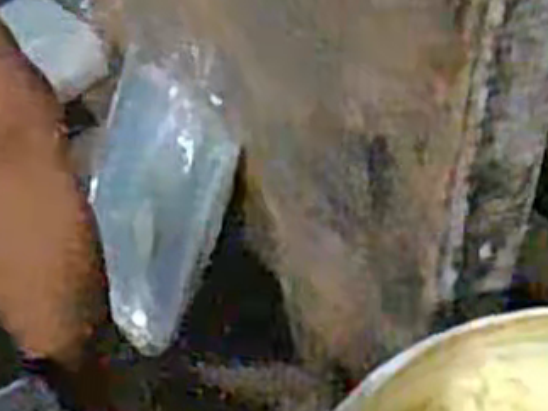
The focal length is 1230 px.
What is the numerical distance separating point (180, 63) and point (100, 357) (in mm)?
254

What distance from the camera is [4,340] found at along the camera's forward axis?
87.9cm

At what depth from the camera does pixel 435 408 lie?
684 millimetres

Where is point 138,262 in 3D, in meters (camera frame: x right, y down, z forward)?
(-0.121, 0.051, 1.091)

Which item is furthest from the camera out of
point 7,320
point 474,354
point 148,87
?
point 148,87

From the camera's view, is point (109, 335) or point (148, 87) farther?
point (148, 87)

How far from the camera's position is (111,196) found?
1109 mm

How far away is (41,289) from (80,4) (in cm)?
50.4

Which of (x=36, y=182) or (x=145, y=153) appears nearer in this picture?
(x=36, y=182)

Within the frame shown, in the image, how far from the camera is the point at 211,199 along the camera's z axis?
103.5 centimetres

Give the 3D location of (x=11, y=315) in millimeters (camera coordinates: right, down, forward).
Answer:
(-193, 81, 895)

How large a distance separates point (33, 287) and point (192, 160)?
193mm

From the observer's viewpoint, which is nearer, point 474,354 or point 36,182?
point 474,354

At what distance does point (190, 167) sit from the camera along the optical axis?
1031 mm

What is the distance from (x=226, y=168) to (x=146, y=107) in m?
0.101

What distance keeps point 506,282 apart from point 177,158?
378 mm

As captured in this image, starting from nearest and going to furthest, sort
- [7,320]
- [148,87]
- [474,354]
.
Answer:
1. [474,354]
2. [7,320]
3. [148,87]

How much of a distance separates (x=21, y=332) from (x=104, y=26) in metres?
0.462

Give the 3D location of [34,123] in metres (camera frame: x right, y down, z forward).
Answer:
(-0.177, -0.061, 0.903)

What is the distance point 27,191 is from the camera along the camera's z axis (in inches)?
35.56

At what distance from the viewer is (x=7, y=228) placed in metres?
0.897

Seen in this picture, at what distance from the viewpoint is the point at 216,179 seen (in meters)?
1.027

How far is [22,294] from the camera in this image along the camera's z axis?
2.959 feet
